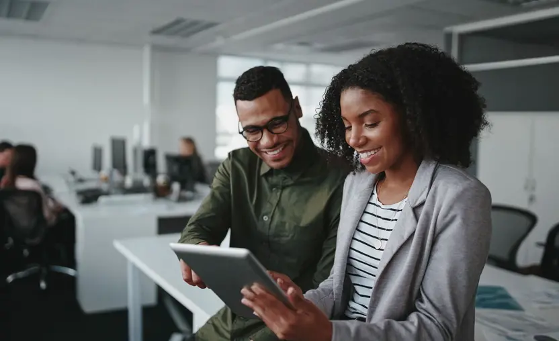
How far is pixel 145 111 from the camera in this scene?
8.64 m

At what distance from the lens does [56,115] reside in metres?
7.96

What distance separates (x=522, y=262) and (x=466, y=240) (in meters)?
5.59

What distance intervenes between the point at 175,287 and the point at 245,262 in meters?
1.40

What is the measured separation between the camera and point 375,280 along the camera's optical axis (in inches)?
48.4

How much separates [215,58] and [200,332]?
773 cm

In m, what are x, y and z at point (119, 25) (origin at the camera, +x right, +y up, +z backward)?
(-2.01, 1.83, -6.60)

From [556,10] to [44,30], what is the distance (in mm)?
6247

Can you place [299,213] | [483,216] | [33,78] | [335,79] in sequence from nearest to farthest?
[483,216]
[335,79]
[299,213]
[33,78]

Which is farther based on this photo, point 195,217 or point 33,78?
point 33,78

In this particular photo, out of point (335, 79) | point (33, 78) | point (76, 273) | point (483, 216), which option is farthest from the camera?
point (33, 78)

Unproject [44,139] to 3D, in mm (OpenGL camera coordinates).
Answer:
(-3530, 460, -7895)

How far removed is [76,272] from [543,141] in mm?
5089

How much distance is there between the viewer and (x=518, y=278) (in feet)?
8.46

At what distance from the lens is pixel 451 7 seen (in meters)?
5.32

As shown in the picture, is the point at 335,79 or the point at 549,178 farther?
the point at 549,178

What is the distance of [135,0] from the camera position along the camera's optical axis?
512cm

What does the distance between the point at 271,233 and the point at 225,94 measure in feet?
26.1

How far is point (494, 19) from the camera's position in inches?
237

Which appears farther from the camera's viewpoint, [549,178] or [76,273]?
[549,178]

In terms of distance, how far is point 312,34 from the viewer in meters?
6.97

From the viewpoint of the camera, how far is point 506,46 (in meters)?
6.26

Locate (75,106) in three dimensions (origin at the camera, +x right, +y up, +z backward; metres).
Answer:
(-3.14, 0.99, -8.09)
